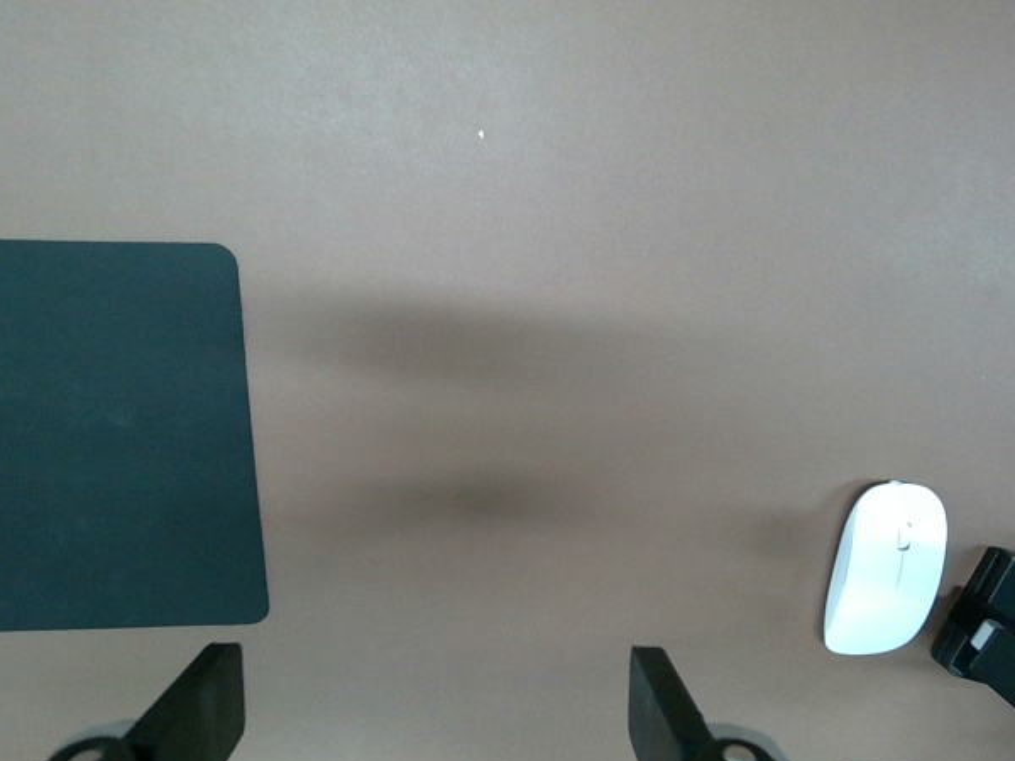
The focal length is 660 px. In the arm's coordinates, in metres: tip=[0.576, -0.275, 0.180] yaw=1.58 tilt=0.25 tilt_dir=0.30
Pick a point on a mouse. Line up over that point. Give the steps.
Mouse: pixel (892, 548)
Spot straight below the gripper: (431, 417)
Error right in the image ≈ 0.252 m
Error up in the image ≈ -0.081 m
Image right, in the arm's axes = (cos(yaw), sin(yaw)) = (cos(1.58), sin(1.58)) = (-0.009, 1.000)
Image up, in the arm's axes = (-sin(yaw), cos(yaw)) = (-1.000, -0.009)
Move = error right × image right + error up × image up = 0.252 × (-0.009, 1.000) + (-0.081) × (-1.000, -0.009) = (0.079, 0.253) m
Target = tip + move = (0.576, -0.275) + (0.079, 0.253) = (0.655, -0.022) m
Distance to move = √(0.079² + 0.253²) = 0.265 m
Lined up to begin with (within 0.02 m)? 0.265 ≥ 0.02, so no
